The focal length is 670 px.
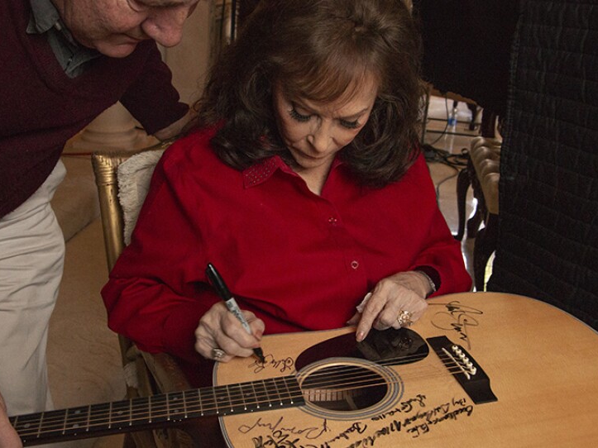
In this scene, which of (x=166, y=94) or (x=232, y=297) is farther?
(x=166, y=94)

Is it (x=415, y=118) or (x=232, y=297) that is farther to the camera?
(x=415, y=118)

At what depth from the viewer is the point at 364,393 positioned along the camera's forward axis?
43.6 inches

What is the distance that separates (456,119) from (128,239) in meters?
4.58

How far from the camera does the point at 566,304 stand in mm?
1561

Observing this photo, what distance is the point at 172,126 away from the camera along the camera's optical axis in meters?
1.51

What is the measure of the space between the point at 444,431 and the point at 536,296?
794 millimetres

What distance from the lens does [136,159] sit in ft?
4.52

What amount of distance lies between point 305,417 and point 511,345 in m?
0.41

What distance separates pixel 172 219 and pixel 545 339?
0.71 m

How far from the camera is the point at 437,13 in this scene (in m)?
2.13

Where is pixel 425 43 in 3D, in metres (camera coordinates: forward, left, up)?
(2.23, -0.42, 0.60)

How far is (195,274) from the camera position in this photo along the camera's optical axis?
1.26m

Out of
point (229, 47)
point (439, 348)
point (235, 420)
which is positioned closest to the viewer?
point (235, 420)

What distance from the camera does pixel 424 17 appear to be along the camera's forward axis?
7.19ft

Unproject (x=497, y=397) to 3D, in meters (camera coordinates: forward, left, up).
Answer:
(1.04, -0.30, -0.26)

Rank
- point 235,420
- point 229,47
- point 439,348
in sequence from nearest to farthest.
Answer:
point 235,420
point 439,348
point 229,47

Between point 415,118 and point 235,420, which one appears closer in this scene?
point 235,420

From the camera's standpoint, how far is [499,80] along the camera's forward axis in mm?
1925

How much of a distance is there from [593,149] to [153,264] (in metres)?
0.93

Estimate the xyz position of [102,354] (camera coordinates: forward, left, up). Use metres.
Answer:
(2.41, 0.71, -0.47)

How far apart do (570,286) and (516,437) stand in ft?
2.24

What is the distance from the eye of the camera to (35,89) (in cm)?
109
